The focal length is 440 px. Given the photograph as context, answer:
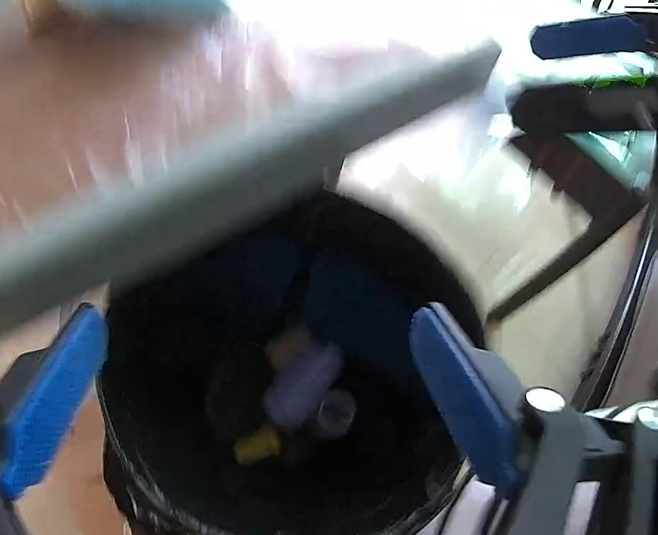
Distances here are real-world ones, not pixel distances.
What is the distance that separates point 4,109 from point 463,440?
8.08 inches

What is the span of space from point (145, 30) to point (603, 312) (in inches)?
51.08

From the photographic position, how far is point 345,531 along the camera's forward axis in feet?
0.692

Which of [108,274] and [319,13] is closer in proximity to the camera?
[108,274]

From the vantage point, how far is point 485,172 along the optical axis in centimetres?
132.9

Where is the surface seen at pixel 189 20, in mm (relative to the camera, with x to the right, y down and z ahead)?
(-65, -120, 179)

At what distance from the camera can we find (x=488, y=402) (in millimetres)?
81

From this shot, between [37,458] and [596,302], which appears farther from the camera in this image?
[596,302]

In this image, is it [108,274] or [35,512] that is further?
[35,512]

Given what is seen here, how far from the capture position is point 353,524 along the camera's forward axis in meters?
0.218

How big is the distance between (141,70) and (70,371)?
138 mm

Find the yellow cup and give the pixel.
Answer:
(256, 445)

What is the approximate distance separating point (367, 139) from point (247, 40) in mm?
75

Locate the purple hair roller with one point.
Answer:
[303,385]

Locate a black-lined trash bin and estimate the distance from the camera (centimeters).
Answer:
[401,523], 20.8 centimeters

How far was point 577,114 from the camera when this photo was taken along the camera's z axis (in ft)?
0.331

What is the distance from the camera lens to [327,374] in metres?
0.388

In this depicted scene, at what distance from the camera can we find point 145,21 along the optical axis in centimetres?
17.9

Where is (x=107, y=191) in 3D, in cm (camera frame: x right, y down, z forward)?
(-6.5, -2.1, 11.5)

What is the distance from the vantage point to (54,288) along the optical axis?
0.121 meters
